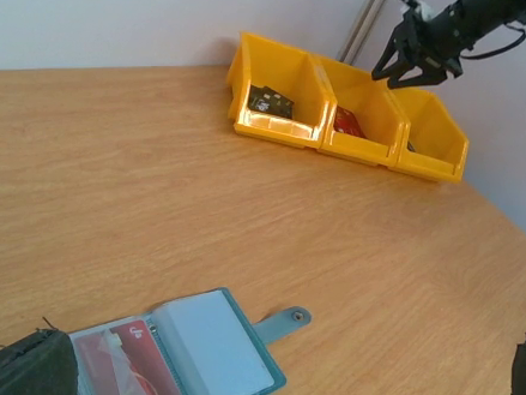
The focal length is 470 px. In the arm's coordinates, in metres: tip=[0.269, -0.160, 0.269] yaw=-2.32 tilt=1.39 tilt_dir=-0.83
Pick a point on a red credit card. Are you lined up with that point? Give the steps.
Red credit card: pixel (135, 390)
Going straight down, the gripper lands: below the picture
Error right in the picture ≈ -0.021 m
Error up in the picture ≈ 0.117 m
Picture right, in the arm's axes = (cos(yaw), sin(yaw)) = (cos(-2.32), sin(-2.32)) = (-0.681, -0.732)
Picture up, in the arm's axes = (-sin(yaw), cos(yaw)) = (0.732, -0.681)
Move = error right × picture right + error up × picture up = -0.021 × (-0.681, -0.732) + 0.117 × (0.732, -0.681) = (0.100, -0.064) m
New position = tip + move = (0.269, -0.160) + (0.100, -0.064) = (0.369, -0.224) m
Distance to move = √(0.100² + (-0.064)²) = 0.119 m
Lined up (within 0.02 m)? 0.119 ≥ 0.02, so no
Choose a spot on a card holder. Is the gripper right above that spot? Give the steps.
Card holder: pixel (168, 370)
Going straight down, the gripper lands: below the picture
Error right in the picture ≈ -0.002 m
Error up in the picture ≈ 0.139 m
Picture right, in the arm's axes = (cos(yaw), sin(yaw)) = (cos(-2.32), sin(-2.32)) = (-0.681, -0.732)
Picture up, in the arm's axes = (-sin(yaw), cos(yaw)) = (0.732, -0.681)
Move = error right × picture right + error up × picture up = -0.002 × (-0.681, -0.732) + 0.139 × (0.732, -0.681) = (0.103, -0.093) m
New position = tip + move = (0.269, -0.160) + (0.103, -0.093) = (0.372, -0.253) m
Distance to move = √(0.103² + (-0.093)²) = 0.139 m
Lined up (within 0.02 m)? 0.139 ≥ 0.02, so no
